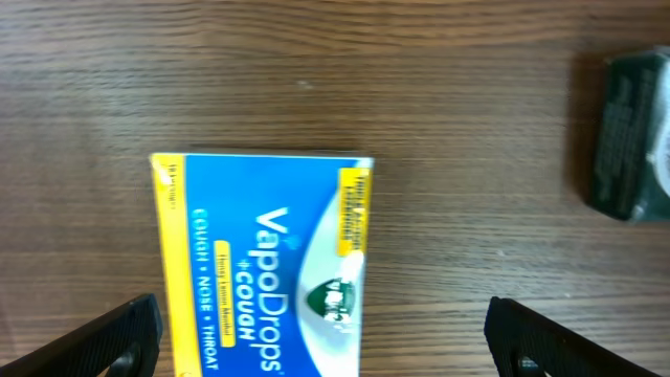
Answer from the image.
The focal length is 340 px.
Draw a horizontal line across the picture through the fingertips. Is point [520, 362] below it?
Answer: yes
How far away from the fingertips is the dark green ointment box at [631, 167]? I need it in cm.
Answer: 13.1
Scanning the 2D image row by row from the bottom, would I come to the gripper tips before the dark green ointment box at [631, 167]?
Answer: yes
